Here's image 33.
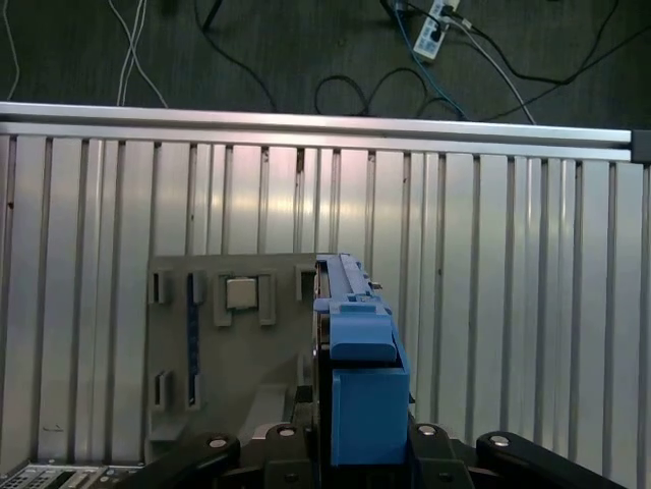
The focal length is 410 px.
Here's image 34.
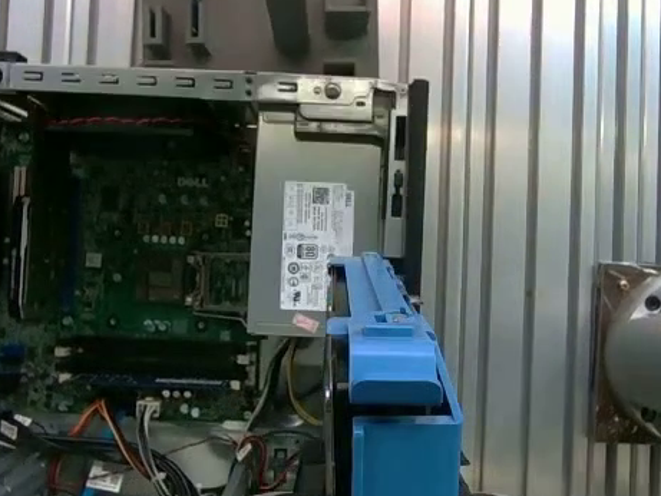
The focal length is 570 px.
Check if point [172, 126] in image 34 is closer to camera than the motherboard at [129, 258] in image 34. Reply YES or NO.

YES

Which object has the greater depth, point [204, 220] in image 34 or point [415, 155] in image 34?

point [204, 220] in image 34

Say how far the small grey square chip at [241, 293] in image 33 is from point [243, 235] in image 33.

about 6.5 cm

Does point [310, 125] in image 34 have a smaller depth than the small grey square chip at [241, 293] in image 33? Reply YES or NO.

YES

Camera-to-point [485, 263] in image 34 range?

about 50.7 cm

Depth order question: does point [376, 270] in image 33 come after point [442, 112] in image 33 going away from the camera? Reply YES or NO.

NO

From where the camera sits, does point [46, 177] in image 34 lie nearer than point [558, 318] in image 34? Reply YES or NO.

YES

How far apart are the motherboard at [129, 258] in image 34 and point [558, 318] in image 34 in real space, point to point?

about 37.9 cm

